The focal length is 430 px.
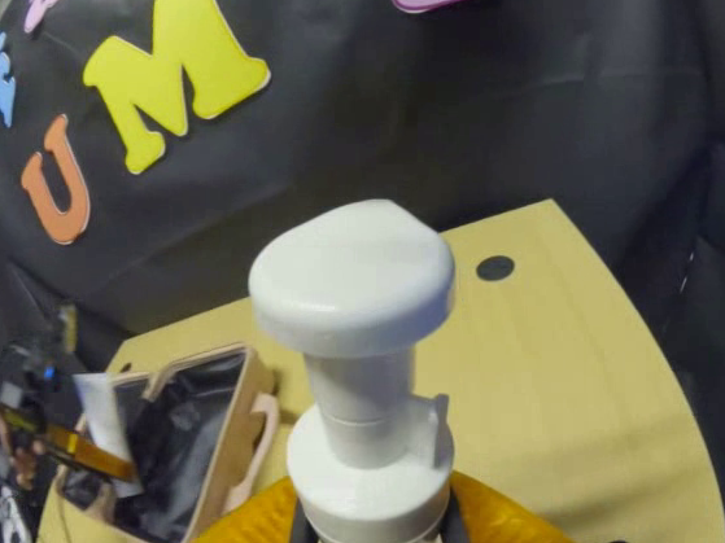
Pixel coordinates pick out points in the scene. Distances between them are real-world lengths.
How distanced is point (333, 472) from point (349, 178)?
657 millimetres

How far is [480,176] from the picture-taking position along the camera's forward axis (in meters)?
0.690

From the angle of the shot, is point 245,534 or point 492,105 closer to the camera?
point 245,534

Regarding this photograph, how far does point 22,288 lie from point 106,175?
377 mm

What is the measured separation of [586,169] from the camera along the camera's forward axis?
2.188ft

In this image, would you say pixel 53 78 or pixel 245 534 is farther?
pixel 53 78

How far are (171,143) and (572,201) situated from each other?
0.726m

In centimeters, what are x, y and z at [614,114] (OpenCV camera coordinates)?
(42.6, -32.2, 60.0)

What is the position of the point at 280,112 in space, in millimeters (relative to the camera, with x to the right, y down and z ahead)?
(-130, -296, 641)

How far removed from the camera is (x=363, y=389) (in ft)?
0.231

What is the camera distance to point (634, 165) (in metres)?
0.652

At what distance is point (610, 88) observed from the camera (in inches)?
22.56

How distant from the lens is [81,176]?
27.26 inches

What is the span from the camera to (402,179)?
0.701 metres

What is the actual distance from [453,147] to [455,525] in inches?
25.91

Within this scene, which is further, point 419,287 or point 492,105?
point 492,105

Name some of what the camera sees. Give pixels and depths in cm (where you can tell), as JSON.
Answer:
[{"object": "suitcase", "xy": [188, 441]}, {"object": "tabletop", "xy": [571, 395]}, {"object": "tube", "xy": [106, 421]}, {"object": "pump bottle", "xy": [361, 395], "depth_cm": 7.1}]

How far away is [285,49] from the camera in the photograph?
0.581 metres
